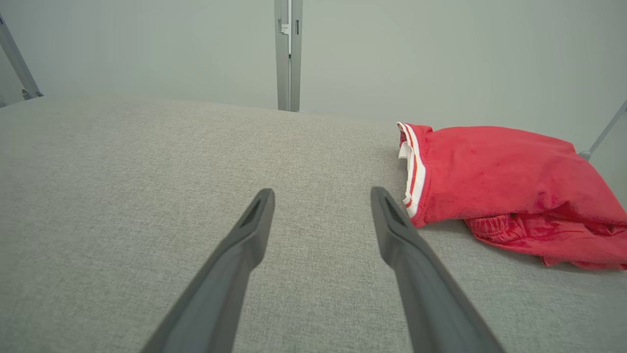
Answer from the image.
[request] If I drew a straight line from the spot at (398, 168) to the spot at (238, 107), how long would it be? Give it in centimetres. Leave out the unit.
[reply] 33.8
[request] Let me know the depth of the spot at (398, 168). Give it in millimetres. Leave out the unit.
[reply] 319
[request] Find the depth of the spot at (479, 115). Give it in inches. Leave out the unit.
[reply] 28.5
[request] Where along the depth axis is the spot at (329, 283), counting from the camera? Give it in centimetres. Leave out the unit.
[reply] 19.1
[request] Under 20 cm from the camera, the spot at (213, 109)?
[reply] No.
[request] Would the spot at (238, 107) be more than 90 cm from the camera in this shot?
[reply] No.
